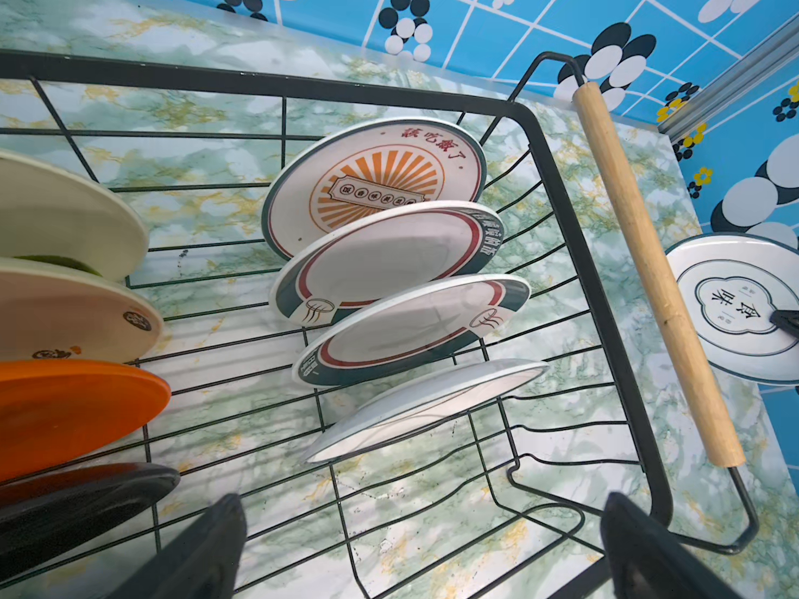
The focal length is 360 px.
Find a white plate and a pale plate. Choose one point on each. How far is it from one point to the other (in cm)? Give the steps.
White plate: pixel (744, 277), depth ≈ 41.3 cm
Pale plate: pixel (393, 161), depth ≈ 26.2 cm
Offset across the image ≈ 39.1 cm
Depth offset = 41.3 - 26.2 = 15.1 cm
Distance = √(offset across the image² + depth offset²) = √(39.1² + 15.1²) = 41.9 cm
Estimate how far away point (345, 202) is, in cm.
28.1
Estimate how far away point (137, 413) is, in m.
0.231
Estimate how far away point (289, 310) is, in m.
0.274
